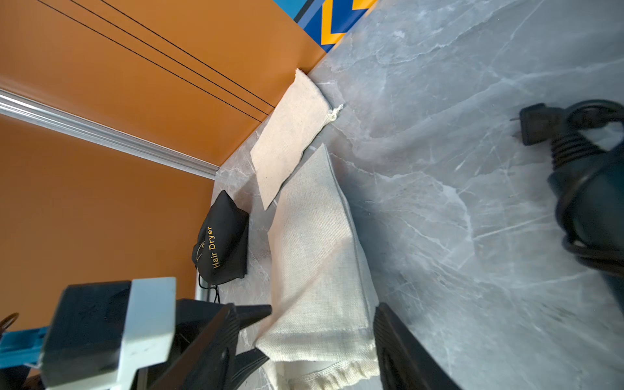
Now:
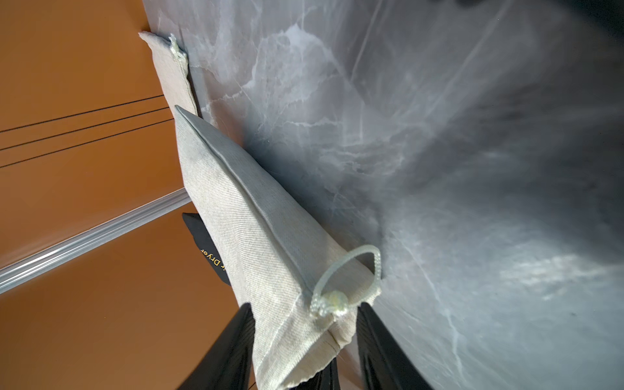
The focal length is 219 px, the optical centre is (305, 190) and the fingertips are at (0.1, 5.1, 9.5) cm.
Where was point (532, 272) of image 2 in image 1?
out of view
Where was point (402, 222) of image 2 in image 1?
[454, 330]
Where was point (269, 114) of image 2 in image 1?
[387, 203]
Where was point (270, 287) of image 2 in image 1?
[341, 303]
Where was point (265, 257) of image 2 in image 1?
[348, 284]
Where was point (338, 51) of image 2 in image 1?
[474, 221]
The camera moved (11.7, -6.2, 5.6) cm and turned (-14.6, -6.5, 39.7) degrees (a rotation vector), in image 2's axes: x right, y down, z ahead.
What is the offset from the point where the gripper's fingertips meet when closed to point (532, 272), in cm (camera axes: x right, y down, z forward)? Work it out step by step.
Match in image 1: out of view, so can't triangulate
Estimated depth ≈ 8.0 cm
Right of the camera ≈ 8.4 cm
Down from the camera ≈ 2.8 cm
Offset = (right, down, depth) − fingertips = (8.4, 2.8, 8.0) − (0.1, 5.1, 9.5) = (8.3, -2.3, -1.5) cm
Is that point where the fingertips would close? no
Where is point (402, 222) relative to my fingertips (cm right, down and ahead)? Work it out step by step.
Match in image 1: (454, 330)
Lens distortion: small
Without the rotation = (454, 330) rotated by (14.6, 6.5, -39.7) degrees = (522, 141)
Disparity in x = 522 − 402 = 120 px
Pixels from centre = 522 − 305 = 217 px
Depth = (focal length × move right − pixels from centre × move ahead) / disparity = (219 × 11.7 − 217 × 5.6) / 120 = (2562.3 − 1215.2) / 120 = 1347.1 / 120 = 11.2 cm
Right of the camera = (x − centre x) × depth / focal length = (402 − 305) × 11.2 / 219 = 5.0 cm
Down from the camera = (y − centre y) × depth / focal length = (222 − 190) × 11.2 / 219 = 1.6 cm
Offset = (right, down, depth) − fingertips = (5.0, 1.6, 11.2) − (0.1, 5.1, 9.5) = (4.9, -3.5, 1.7) cm
Is that point where the fingertips would close? no
